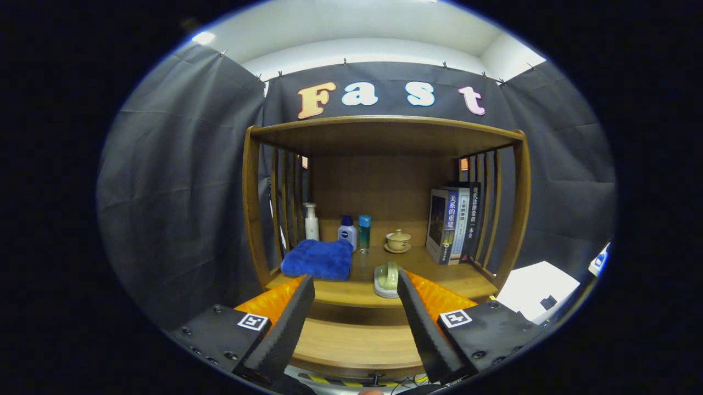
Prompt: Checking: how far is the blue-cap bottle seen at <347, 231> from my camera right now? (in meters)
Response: Around 0.607 m.

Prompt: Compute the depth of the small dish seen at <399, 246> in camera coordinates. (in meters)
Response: Around 0.572 m.

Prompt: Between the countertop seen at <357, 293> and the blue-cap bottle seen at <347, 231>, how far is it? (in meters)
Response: Around 0.285 m.

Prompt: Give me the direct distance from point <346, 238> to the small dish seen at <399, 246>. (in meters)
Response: Around 0.188 m.

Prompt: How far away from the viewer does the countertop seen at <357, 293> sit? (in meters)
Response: Around 0.349 m.

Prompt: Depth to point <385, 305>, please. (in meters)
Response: Around 0.302 m.

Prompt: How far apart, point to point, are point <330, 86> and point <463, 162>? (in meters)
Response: Around 1.065 m.

